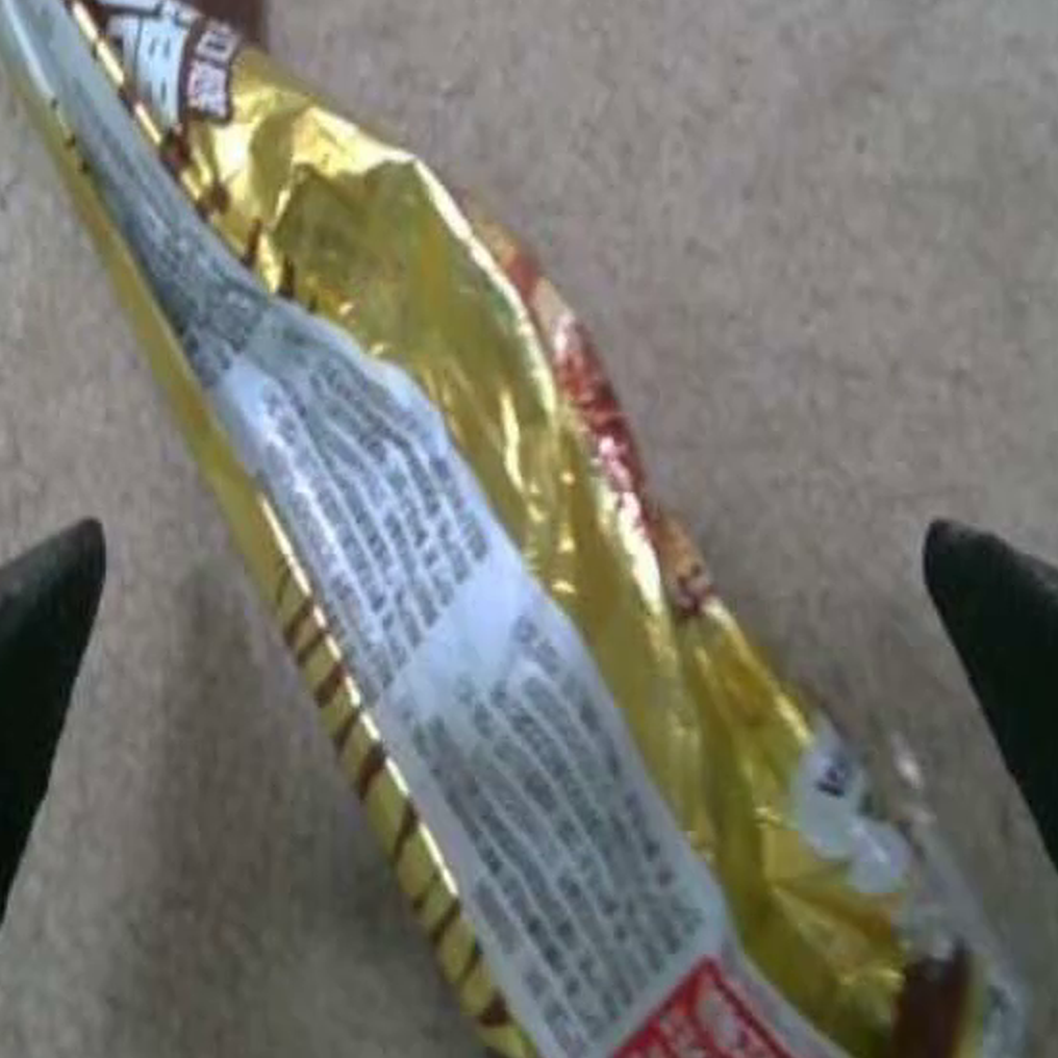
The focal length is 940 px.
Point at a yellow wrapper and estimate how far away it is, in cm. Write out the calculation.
Pixel: (701, 958)
Edge pixels: (265, 595), (619, 407)
Size in pixels = √((619 - 265)² + (595 - 407)²) = 401 px
Real size ≈ 5.2 cm
Depth = focal length · real size / size in pixels = 940 · 5.2 / 401 = 12.2 cm
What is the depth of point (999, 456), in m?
0.17
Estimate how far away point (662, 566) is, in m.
0.12
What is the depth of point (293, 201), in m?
0.13
